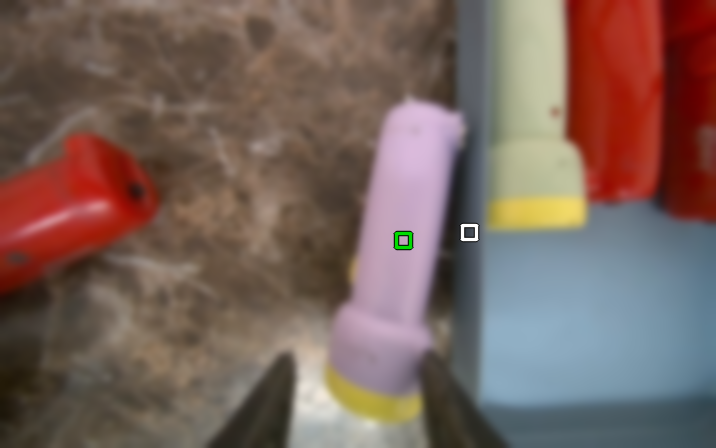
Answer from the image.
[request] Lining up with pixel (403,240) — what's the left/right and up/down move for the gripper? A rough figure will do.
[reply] Right by 2 cm, up by 4 cm
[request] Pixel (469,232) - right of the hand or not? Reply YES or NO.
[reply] YES
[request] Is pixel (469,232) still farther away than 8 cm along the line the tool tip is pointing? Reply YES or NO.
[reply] NO
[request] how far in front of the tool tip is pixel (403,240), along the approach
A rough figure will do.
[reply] Approximately 3 cm
